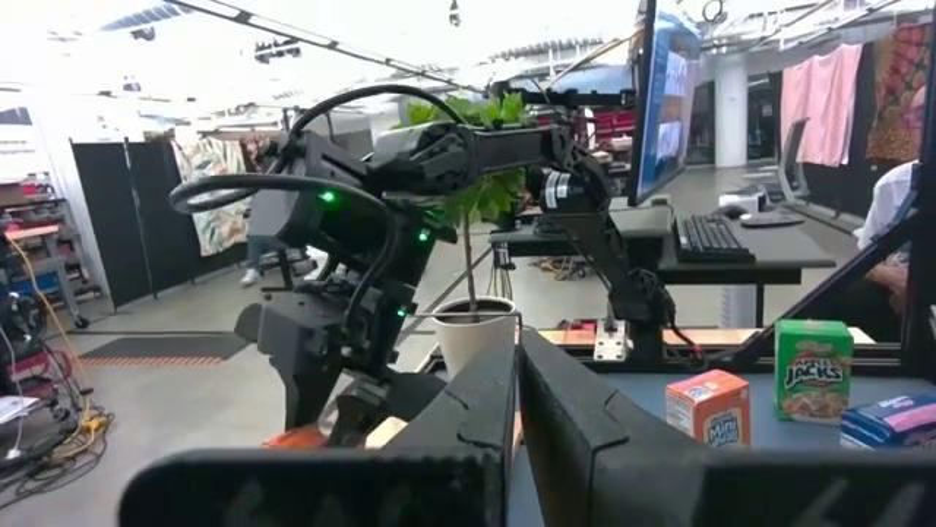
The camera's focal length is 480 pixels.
If you stood where the camera is, facing the same way, which way, left or right, would you turn your head to look straight at the green cereal box at (813, 344)?
Answer:
right
To get the orange cereal box at (707, 400) more centred, should the arm rotate the camera a bit left?
Answer:
no
To tow the blue box at (892, 423) further from the centre of the photo, which side of it should the rope be tied to, left or right?
Answer:
right
